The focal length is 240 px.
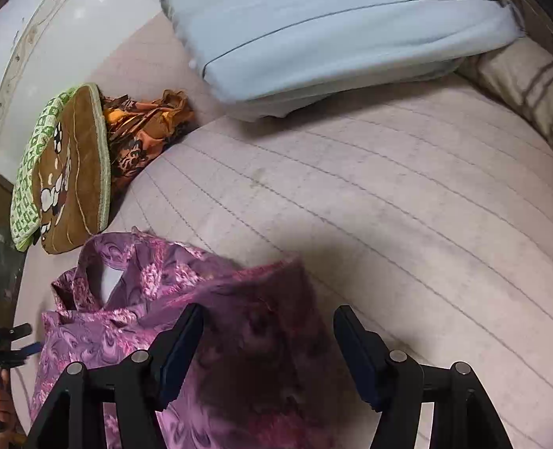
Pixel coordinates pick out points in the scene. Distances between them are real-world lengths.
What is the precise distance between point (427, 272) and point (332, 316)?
6.2 cm

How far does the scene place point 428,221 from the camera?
0.131 metres

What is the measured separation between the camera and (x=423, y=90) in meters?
0.187

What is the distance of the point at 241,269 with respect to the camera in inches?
6.74

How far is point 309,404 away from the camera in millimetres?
100

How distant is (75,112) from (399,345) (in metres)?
0.538

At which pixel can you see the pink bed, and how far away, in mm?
(399, 218), 140 mm

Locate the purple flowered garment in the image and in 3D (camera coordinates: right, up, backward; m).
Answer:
[235,342], at (-0.021, -0.060, -0.112)

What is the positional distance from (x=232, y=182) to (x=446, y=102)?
0.227 m

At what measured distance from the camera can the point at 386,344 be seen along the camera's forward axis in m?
0.109

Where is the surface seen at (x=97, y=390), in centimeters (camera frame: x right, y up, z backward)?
(-5.8, -5.3, -4.8)

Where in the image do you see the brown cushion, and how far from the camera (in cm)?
[71, 172], 29.4 cm

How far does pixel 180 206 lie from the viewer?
23.8cm

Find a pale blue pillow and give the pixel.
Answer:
(320, 33)

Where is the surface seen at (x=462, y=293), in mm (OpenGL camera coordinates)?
(106, -36, -103)

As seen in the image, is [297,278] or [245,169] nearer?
[297,278]

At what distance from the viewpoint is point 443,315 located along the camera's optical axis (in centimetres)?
10.3

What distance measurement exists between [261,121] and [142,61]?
0.236 m

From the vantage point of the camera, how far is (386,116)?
188 millimetres

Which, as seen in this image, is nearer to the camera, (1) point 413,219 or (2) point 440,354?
(2) point 440,354

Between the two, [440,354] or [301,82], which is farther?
[301,82]
